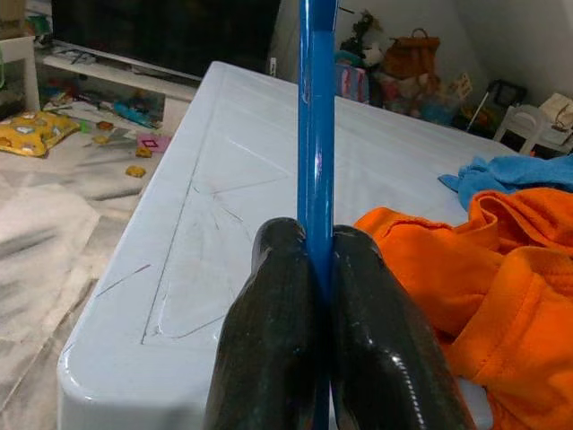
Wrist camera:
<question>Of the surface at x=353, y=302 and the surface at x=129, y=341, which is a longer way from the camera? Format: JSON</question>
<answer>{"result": "surface at x=129, y=341"}</answer>
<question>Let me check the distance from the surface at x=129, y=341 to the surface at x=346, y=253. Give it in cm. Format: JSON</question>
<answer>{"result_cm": 11.5}</answer>
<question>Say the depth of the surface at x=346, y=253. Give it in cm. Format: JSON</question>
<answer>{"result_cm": 7.8}</answer>
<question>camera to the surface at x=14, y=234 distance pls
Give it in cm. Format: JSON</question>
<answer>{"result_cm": 118.2}</answer>
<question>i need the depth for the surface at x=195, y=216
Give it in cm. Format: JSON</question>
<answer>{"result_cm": 24.5}</answer>
